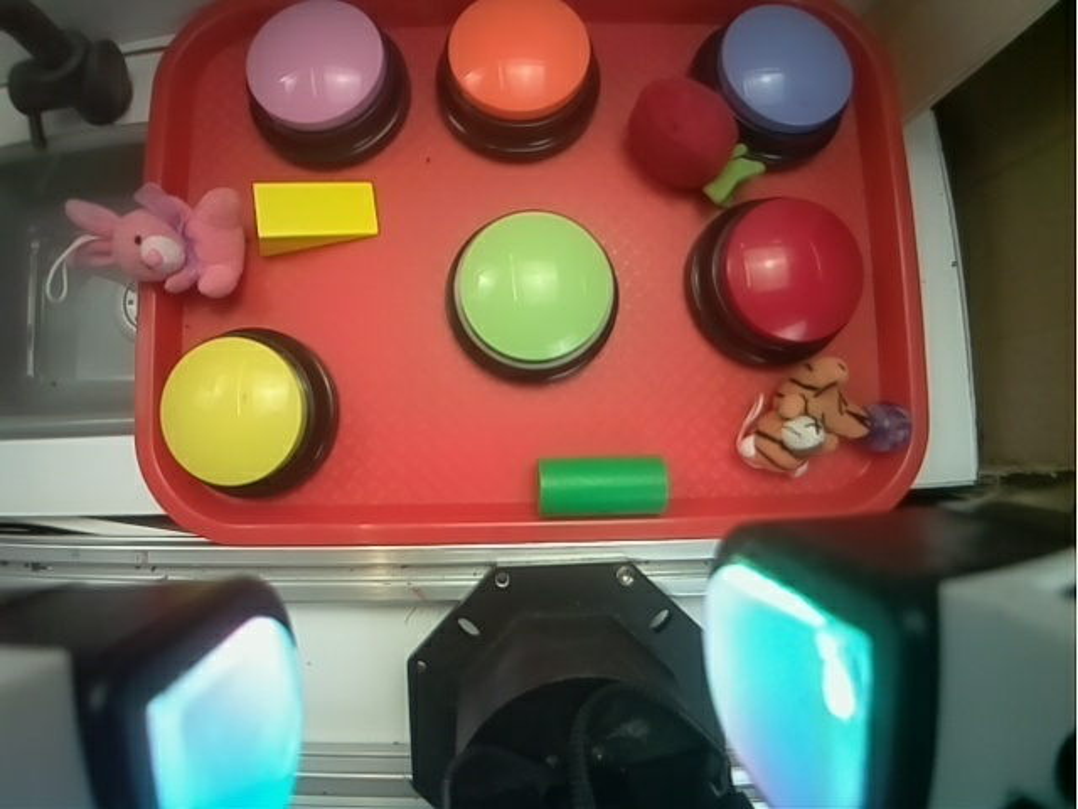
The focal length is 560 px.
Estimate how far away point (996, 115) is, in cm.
28.2
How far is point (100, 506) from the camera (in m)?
0.282
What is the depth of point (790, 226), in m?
0.267
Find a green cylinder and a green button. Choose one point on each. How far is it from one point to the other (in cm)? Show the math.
Green cylinder: at (603, 487), depth: about 26.2 cm
Green button: at (533, 294), depth: about 26.0 cm
Gap in the image plane: about 9.7 cm
Depth gap = 26.2 - 26.0 = 0.2 cm
Total distance = sqrt(gap in the image plane^2 + depth gap^2) = sqrt(9.7^2 + 0.2^2) = 9.7 cm
